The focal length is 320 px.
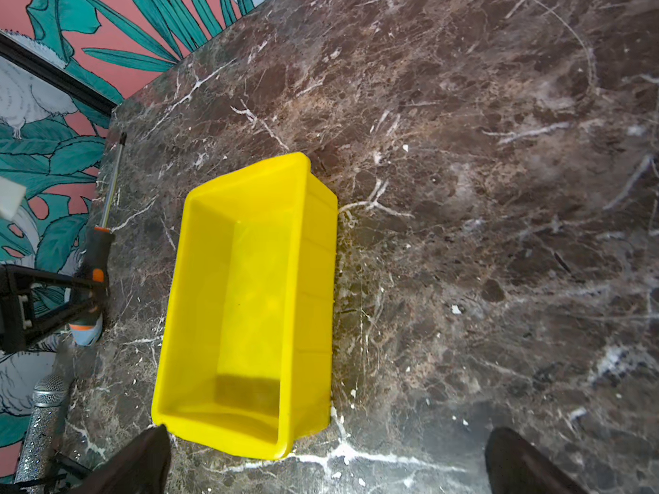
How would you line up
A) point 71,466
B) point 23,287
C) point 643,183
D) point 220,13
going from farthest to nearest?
point 220,13 → point 71,466 → point 23,287 → point 643,183

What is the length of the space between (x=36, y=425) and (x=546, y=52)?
2.761 ft

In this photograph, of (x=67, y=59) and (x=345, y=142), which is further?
(x=67, y=59)

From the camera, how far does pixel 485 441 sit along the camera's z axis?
8.6 centimetres

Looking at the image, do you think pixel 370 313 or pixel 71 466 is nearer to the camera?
pixel 370 313

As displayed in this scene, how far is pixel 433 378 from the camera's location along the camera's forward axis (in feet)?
0.832

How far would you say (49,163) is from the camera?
0.725 metres

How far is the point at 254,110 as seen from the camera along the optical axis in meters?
0.476

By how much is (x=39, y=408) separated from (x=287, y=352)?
0.574m

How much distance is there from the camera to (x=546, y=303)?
22.8 cm

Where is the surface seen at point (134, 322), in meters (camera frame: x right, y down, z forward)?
(-0.318, 0.117, 0.510)

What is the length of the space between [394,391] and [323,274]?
0.377 ft

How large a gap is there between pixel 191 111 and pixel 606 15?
0.567m

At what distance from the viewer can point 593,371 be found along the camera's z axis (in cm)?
20.5

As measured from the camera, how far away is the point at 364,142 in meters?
0.353

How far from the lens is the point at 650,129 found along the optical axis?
0.736ft

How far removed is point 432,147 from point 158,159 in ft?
1.700

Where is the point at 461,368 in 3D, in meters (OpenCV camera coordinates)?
(0.102, 0.089, 0.245)

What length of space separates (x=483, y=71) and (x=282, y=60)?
0.288 metres

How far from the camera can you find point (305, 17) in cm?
46.6

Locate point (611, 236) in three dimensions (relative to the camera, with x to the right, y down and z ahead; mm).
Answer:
(191, -6, 219)

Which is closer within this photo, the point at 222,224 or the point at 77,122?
the point at 222,224

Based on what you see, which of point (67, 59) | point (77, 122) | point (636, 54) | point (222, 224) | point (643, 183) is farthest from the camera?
point (77, 122)
